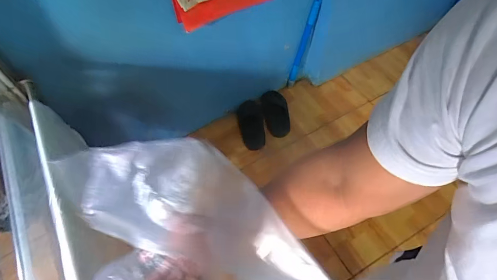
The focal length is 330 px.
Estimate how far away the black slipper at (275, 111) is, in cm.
159.9
